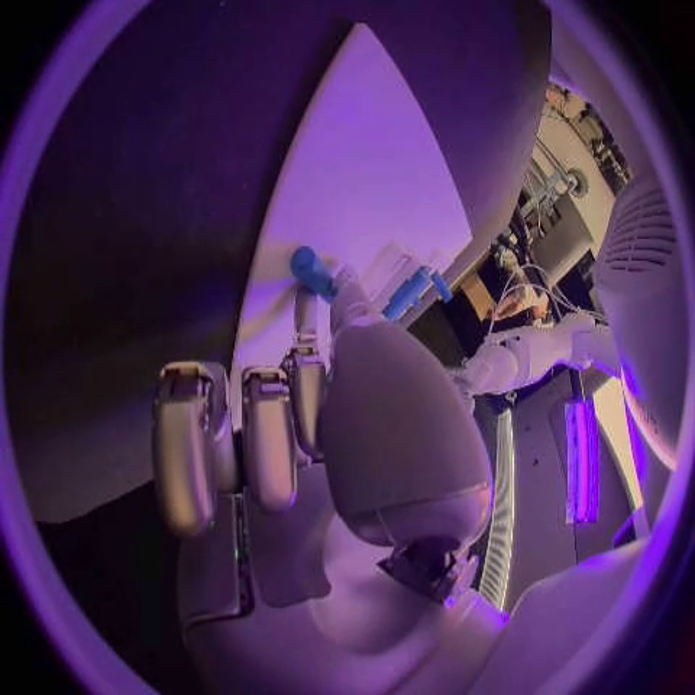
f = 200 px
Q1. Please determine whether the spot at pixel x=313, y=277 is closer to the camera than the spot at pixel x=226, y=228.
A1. nope

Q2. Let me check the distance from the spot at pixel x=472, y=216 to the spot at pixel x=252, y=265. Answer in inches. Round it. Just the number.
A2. 11

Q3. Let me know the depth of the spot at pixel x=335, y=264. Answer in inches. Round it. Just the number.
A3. 5

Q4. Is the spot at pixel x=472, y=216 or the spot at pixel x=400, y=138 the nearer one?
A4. spot at pixel x=400, y=138

